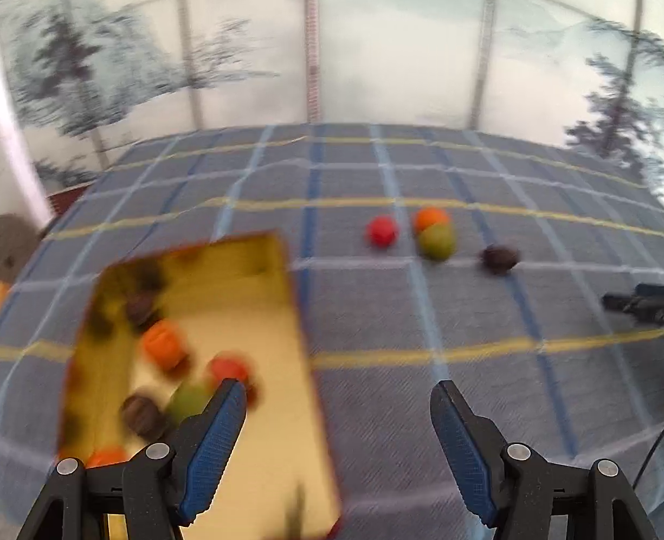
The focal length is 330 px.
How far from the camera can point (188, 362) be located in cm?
24.3

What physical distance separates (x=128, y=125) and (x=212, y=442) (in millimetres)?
1421

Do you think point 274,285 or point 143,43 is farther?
point 143,43

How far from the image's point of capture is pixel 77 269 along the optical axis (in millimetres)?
331

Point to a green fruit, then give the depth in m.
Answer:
[437,244], 0.306 m

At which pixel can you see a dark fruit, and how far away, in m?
(501, 258), 0.299 m

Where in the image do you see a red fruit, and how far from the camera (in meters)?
[382, 231], 0.328 meters

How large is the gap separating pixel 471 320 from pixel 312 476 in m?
0.18

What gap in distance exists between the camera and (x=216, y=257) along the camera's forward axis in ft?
0.93

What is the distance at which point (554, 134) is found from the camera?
844 millimetres

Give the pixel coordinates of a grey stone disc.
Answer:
(2, 249)

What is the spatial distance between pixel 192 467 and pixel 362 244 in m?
0.30

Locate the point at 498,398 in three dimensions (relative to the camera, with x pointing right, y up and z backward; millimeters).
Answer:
(126, -95, -215)

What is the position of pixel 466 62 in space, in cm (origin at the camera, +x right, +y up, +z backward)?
(38.9, 62.0, -78.5)

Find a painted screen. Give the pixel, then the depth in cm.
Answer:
[389,38], 75.6 cm

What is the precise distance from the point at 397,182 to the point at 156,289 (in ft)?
1.09

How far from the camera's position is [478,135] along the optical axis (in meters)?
0.62

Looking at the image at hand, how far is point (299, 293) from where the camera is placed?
0.30 meters

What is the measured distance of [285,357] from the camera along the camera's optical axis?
0.813 ft

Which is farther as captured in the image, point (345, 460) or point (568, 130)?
point (568, 130)

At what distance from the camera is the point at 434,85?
84.6 cm

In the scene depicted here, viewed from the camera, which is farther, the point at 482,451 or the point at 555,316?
the point at 555,316

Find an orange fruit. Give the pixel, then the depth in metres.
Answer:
(431,218), 0.332 metres
